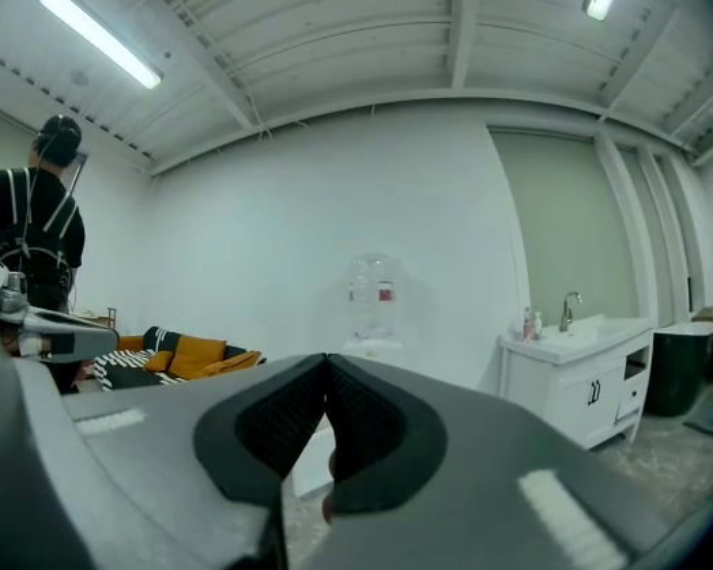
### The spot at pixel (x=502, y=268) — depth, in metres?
Roughly 1.31 metres.

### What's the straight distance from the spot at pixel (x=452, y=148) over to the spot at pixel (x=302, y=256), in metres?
Approximately 1.51 metres.

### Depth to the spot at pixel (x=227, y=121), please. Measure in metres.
The spot at pixel (x=227, y=121) sits about 1.59 metres away.

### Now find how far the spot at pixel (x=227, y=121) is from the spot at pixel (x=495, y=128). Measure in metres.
It comes to 2.84 metres.

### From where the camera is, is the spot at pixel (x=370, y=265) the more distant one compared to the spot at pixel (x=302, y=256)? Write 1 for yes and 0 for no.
0

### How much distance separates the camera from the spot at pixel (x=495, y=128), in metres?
That's 1.44 metres.

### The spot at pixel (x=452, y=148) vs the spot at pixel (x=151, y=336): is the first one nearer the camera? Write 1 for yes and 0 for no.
1

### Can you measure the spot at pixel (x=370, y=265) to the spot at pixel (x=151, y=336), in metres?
2.53 metres

